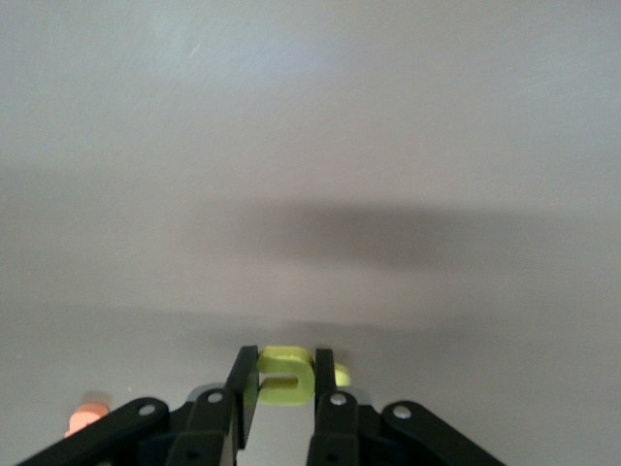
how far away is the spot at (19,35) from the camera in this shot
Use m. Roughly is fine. About 0.17 m from the camera.
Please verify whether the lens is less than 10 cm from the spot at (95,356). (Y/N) N.
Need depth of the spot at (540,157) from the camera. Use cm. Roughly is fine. It's roughly 19 cm from the lens.
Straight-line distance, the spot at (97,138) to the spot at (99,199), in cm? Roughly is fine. Looks like 3 cm.
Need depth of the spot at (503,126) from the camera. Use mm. Looks like 182 mm.
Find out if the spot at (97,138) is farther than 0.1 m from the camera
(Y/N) Y.
